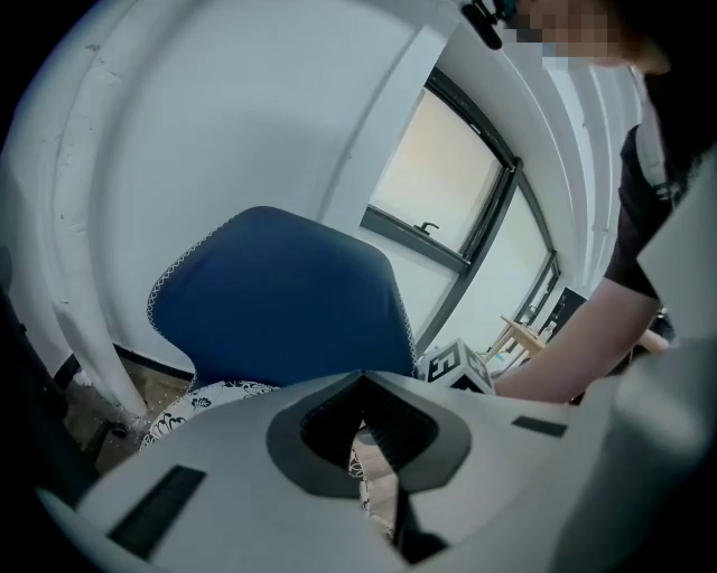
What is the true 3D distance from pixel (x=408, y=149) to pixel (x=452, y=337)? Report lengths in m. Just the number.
1.532
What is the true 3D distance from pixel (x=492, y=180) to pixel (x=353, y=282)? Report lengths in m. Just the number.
1.280
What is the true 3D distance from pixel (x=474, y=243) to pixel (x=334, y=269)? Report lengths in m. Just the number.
1.088
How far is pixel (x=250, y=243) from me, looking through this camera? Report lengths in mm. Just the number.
235
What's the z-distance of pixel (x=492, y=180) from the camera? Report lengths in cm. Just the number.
84.8
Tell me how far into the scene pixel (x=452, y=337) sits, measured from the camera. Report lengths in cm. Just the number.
145.2
